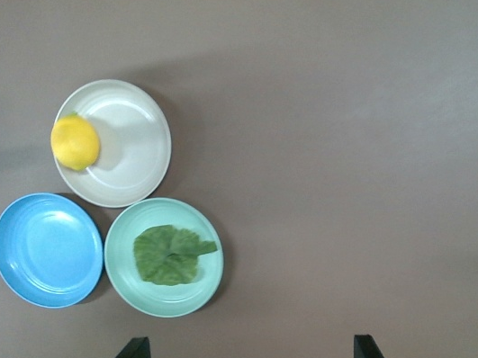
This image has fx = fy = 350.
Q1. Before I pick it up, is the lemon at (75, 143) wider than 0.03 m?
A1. yep

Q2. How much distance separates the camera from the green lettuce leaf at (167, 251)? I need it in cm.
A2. About 56.4 cm.

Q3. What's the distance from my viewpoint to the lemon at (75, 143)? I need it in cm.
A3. Depth: 52.4 cm.

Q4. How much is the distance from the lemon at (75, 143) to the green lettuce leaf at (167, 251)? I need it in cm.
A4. 21.5 cm

